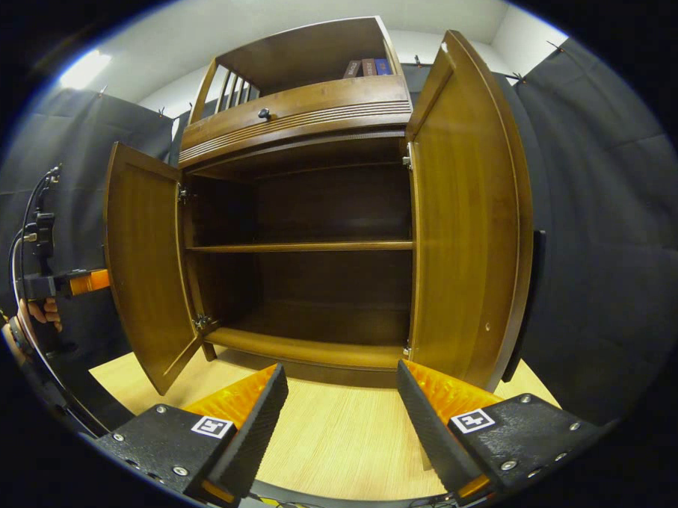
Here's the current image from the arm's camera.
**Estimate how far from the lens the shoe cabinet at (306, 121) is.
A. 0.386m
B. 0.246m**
A.

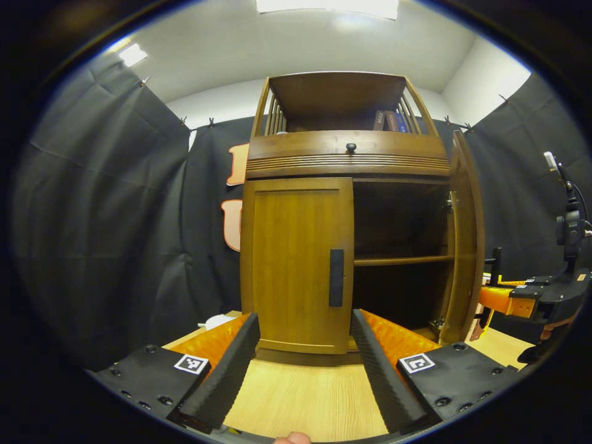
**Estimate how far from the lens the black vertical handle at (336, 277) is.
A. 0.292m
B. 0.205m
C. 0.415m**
C.

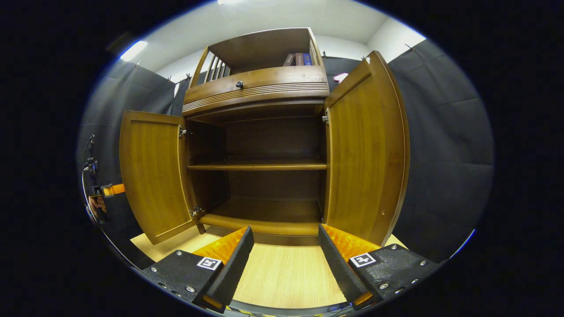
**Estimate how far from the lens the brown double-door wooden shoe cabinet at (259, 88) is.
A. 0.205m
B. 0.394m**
B.

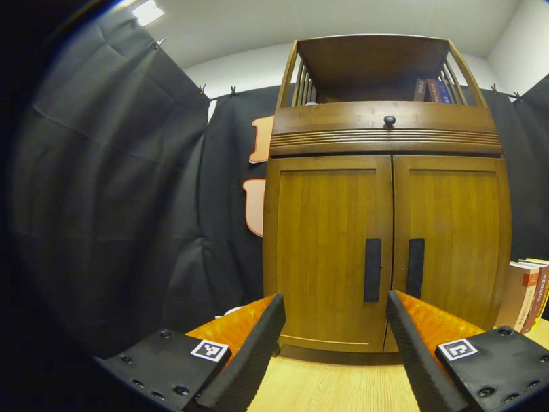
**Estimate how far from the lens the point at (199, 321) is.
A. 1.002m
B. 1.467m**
A.

